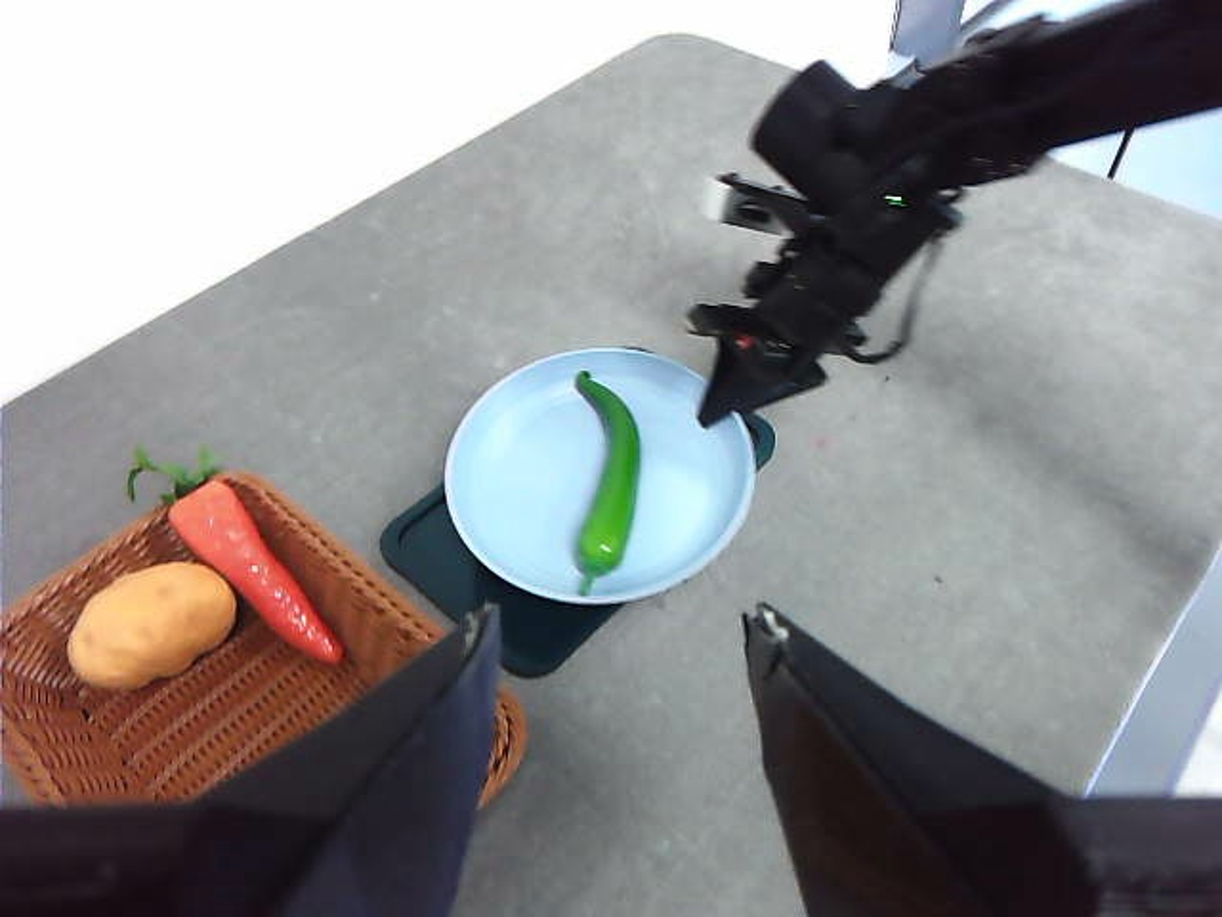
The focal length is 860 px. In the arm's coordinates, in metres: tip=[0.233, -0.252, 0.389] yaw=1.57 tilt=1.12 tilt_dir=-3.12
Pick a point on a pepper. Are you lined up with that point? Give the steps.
Pepper: at (608, 520)
Where the gripper would land if lowered straight down: below the picture
Gap right in the picture: about -0.028 m
Gap up in the picture: about 0.291 m
Picture right, in the arm's axes = (cos(yaw), sin(yaw)) = (cos(1.57), sin(1.57)) = (0.001, 1.000)
Picture up, in the arm's axes = (-sin(yaw), cos(yaw)) = (-1.000, 0.001)
Move = gap right * picture right + gap up * picture up = -0.028 * (0.001, 1.000) + 0.291 * (-1.000, 0.001) = (-0.291, -0.028) m
Goal = tip + move = (0.233, -0.252) + (-0.291, -0.028) = (-0.058, -0.280) m
Distance to move = sqrt((-0.291)^2 + (-0.028)^2) = 0.292 m
Lined up (within 0.02 m)? 0.292 >= 0.02, so no
